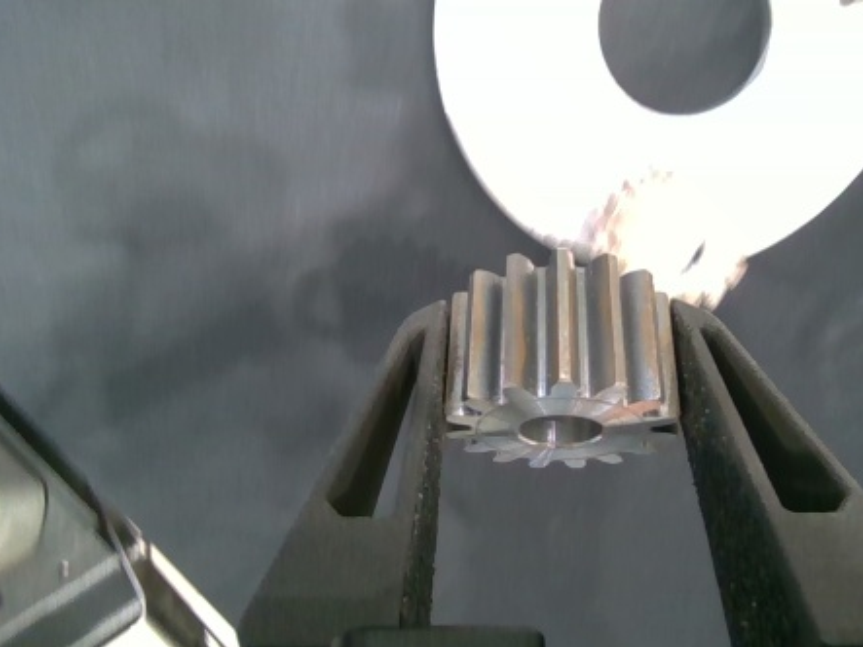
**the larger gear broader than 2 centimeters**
yes

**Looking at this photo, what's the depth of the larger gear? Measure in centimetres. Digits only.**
9.9

